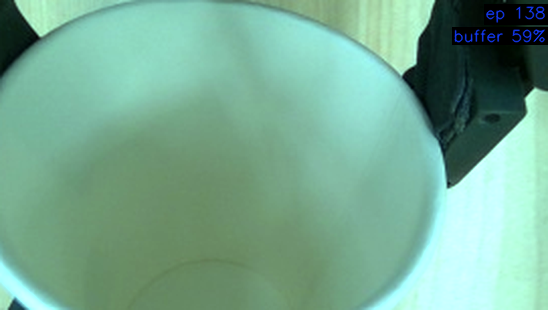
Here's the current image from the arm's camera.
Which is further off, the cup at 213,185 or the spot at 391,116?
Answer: the cup at 213,185
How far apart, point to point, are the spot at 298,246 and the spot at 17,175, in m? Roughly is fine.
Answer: 0.06 metres
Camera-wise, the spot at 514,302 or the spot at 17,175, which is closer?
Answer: the spot at 17,175
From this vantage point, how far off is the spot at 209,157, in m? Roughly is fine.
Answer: 0.10 metres
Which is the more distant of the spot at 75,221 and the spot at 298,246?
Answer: the spot at 298,246
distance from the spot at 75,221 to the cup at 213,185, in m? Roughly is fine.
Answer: 0.03 metres
